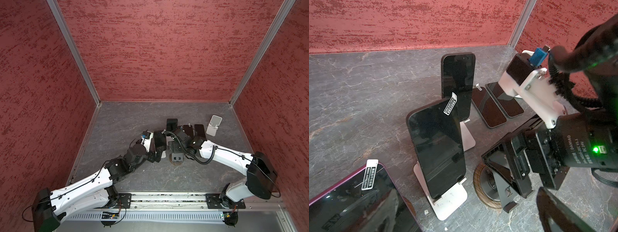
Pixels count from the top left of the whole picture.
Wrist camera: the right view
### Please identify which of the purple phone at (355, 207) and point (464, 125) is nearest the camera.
The purple phone at (355, 207).

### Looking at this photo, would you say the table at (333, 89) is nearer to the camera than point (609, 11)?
Yes.

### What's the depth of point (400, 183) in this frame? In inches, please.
10.7 in.

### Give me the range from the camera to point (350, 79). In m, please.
0.391 m.

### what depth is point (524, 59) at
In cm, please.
16.4 cm.

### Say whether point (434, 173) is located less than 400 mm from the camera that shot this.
Yes.

